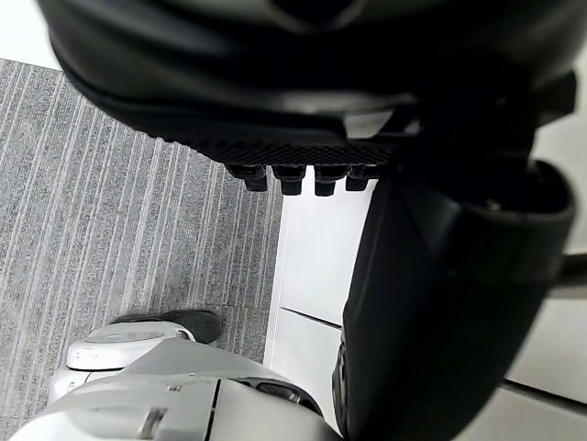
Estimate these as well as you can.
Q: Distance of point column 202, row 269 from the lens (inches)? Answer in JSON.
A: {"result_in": 22.3}
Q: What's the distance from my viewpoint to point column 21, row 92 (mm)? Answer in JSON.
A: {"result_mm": 529}
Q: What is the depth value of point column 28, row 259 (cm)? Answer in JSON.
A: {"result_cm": 49.7}
